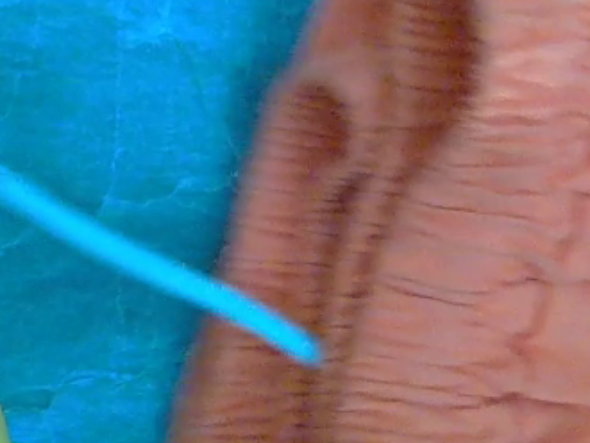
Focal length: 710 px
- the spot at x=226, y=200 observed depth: 16.0 cm
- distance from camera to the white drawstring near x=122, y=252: 15.4 cm
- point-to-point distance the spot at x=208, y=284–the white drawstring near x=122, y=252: 2.0 cm
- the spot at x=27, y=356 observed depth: 15.0 cm
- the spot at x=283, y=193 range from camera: 16.0 cm
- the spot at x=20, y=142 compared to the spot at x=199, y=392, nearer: the spot at x=20, y=142
